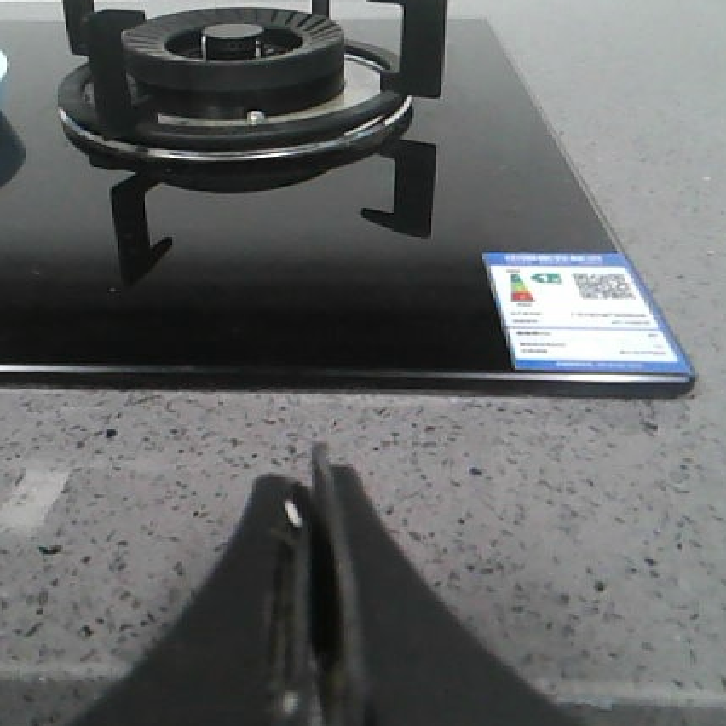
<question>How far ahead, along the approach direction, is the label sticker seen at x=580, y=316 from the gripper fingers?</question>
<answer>13.4 cm</answer>
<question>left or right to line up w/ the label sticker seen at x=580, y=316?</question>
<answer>right</answer>
